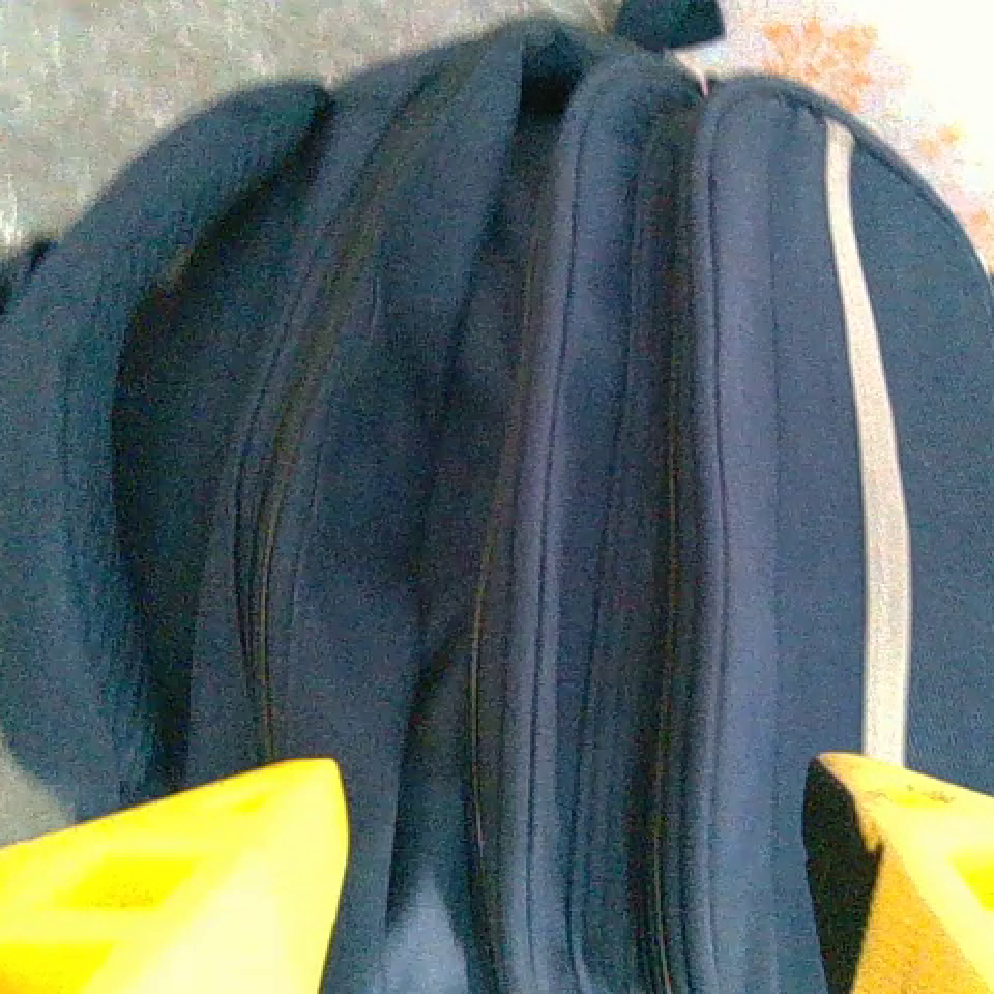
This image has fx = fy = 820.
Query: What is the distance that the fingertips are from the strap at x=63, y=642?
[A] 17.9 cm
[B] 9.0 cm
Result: [B]
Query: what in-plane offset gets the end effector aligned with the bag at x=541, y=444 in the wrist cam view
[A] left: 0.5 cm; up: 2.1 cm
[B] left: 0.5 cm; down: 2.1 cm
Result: [A]
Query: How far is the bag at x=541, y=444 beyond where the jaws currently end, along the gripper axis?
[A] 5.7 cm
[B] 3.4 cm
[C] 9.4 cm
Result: [A]
